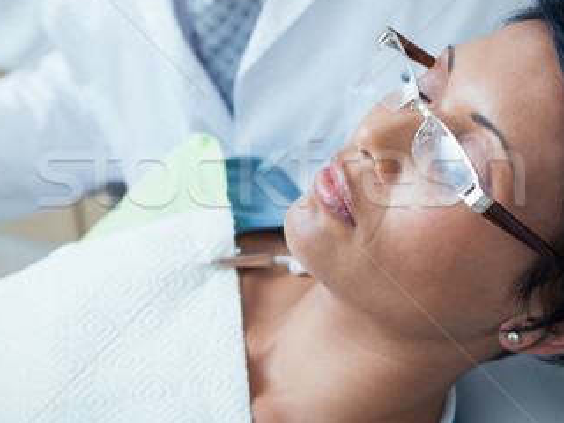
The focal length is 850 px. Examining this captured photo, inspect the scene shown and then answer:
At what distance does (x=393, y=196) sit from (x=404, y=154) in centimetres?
4

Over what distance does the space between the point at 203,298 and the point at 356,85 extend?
1.15 feet

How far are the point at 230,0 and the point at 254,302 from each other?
0.39 metres

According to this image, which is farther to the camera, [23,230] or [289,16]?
[23,230]

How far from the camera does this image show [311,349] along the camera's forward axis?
876 mm

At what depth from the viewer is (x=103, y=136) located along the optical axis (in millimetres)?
1307

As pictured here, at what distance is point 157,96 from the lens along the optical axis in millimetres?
1188

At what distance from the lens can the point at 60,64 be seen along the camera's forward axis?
1299mm

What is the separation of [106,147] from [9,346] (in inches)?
18.8

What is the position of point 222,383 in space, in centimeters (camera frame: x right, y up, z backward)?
(-6, -17, -86)

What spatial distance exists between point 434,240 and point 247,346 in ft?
0.98

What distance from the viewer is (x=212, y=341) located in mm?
897

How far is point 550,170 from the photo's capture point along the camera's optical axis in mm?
680

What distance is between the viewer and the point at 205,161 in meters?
1.01

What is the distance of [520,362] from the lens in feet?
2.83

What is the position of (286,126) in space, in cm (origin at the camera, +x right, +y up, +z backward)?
(1, 11, -112)

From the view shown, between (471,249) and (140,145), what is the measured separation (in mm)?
676

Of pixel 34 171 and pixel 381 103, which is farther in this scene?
pixel 34 171

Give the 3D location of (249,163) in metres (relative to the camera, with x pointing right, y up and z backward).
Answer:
(-0.04, 0.06, -1.03)

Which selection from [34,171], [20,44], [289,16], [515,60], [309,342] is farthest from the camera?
[20,44]

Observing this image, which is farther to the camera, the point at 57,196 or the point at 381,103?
the point at 57,196

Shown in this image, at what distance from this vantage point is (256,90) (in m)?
1.09

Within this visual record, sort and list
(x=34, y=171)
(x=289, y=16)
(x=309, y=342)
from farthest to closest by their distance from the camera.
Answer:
(x=34, y=171)
(x=289, y=16)
(x=309, y=342)
